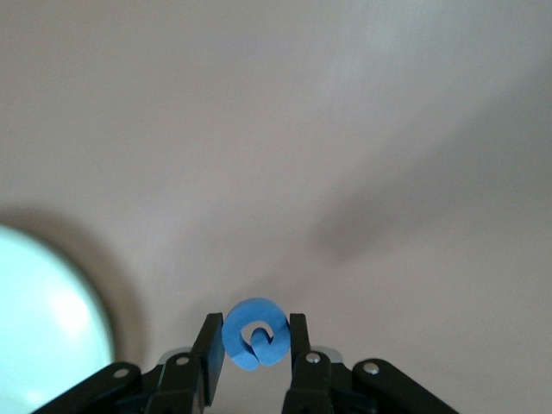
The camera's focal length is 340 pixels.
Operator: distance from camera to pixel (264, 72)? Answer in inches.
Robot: 9 in
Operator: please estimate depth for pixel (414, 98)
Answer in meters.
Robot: 0.21 m
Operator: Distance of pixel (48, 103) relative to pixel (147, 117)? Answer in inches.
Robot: 3 in
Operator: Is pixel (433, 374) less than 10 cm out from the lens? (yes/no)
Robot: no
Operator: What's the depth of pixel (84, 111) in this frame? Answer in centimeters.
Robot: 24 cm
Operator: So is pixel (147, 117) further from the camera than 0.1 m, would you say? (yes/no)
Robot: yes
